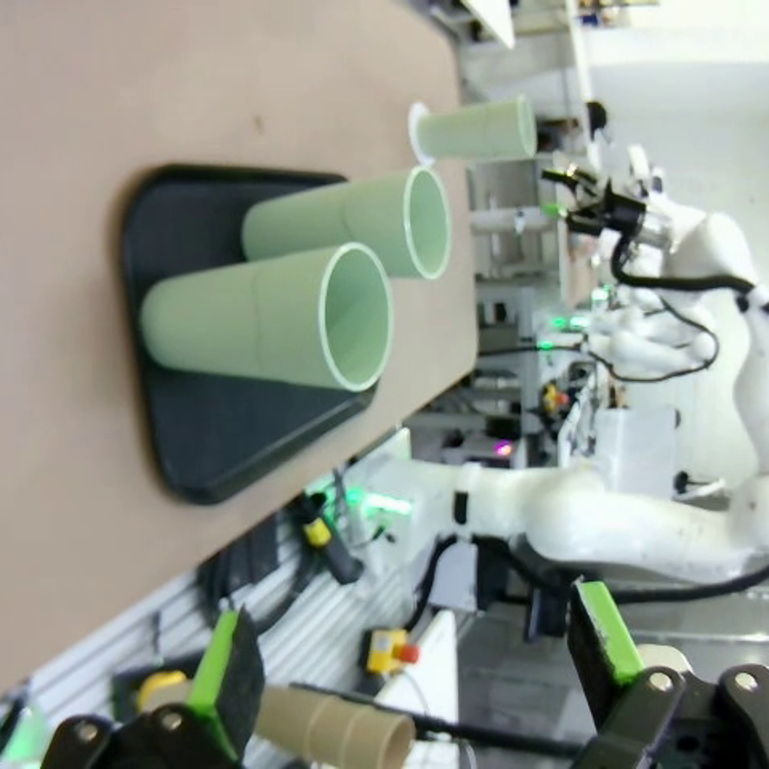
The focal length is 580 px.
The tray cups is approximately 0.07 m in width.
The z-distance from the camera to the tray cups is 0.32 m.
